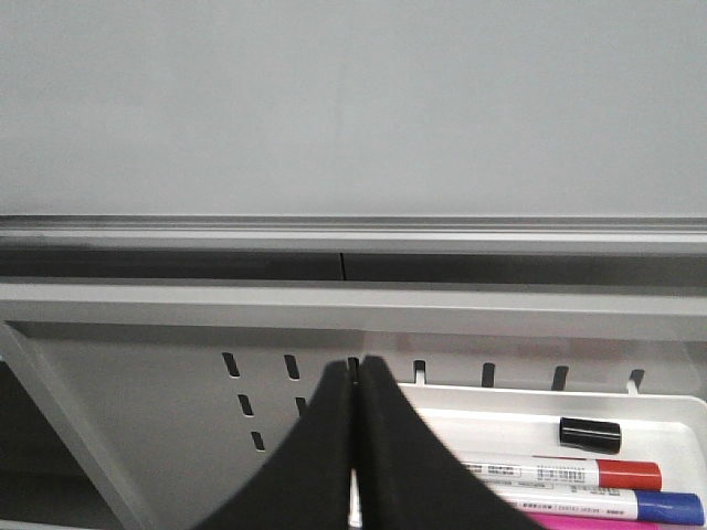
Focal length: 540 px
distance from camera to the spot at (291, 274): 289 mm.
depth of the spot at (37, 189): 270 mm.
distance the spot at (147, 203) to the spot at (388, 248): 120 mm.
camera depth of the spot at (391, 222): 256 mm.
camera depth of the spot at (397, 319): 289 mm.
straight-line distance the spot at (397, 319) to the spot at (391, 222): 61 mm.
